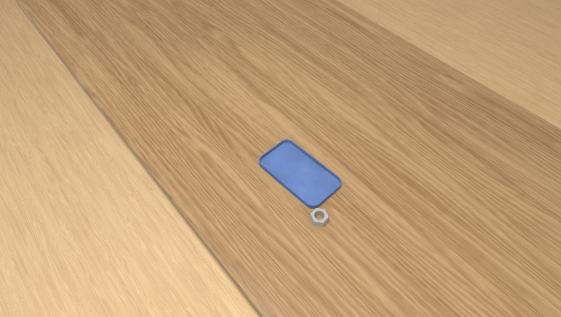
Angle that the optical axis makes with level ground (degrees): 52°
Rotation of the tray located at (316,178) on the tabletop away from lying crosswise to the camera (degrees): 46°
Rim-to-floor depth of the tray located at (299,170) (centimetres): 1.1 cm
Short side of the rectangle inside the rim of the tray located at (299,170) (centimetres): 9.7 cm
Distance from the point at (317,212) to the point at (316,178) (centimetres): 9.3 cm
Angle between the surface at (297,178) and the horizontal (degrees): 0°
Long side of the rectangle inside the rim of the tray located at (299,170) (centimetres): 17.5 cm
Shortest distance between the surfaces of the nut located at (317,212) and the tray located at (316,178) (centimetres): 0.8 cm
